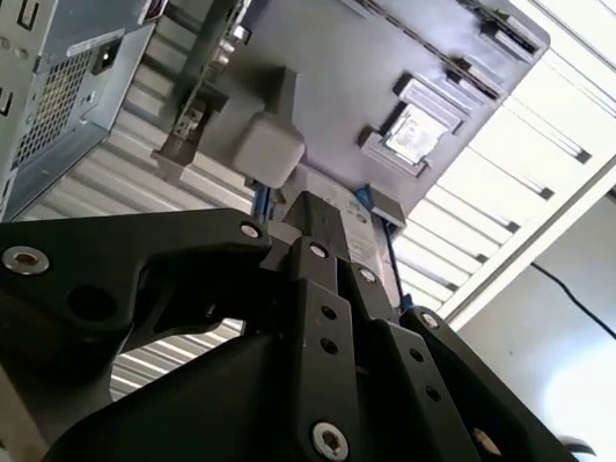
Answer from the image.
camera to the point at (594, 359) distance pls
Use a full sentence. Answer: From the lens, the point at (594, 359) is about 1669 mm away.
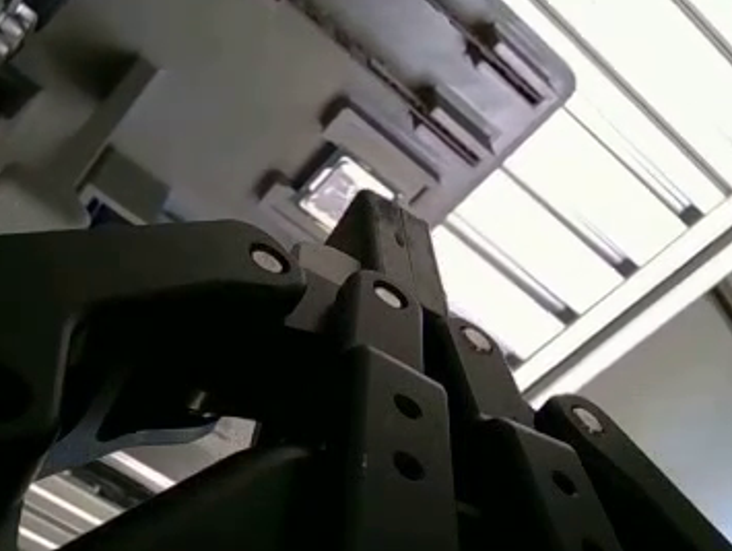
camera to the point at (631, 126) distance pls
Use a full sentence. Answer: From the lens, the point at (631, 126) is about 368 mm away.
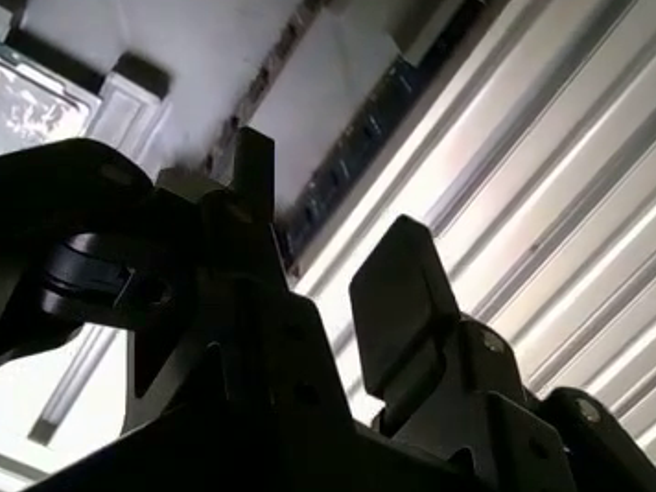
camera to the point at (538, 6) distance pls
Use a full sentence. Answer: From the lens, the point at (538, 6) is about 219 mm away.
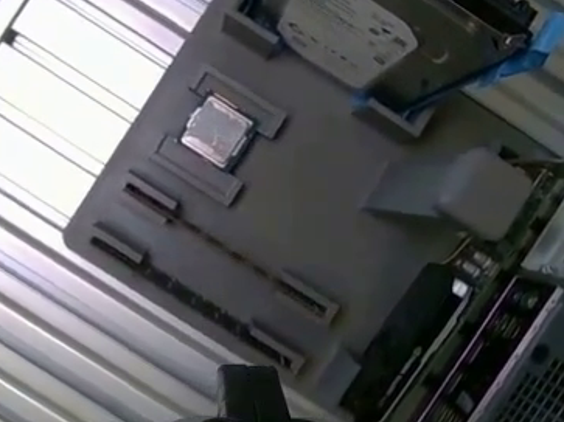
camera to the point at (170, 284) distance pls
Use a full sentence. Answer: From the lens, the point at (170, 284) is about 359 mm away.
